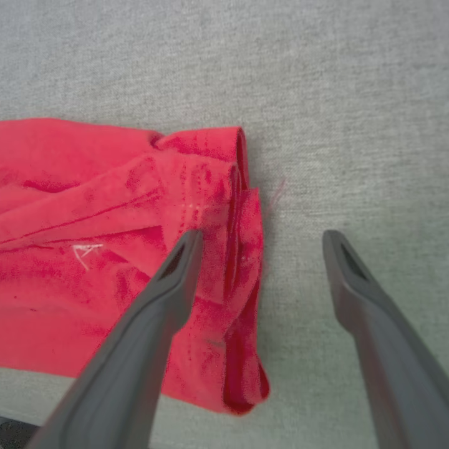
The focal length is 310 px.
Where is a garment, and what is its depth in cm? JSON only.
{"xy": [28, 214], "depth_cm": 13.4}
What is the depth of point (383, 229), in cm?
11.6
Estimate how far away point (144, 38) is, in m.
0.148
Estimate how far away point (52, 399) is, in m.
0.160
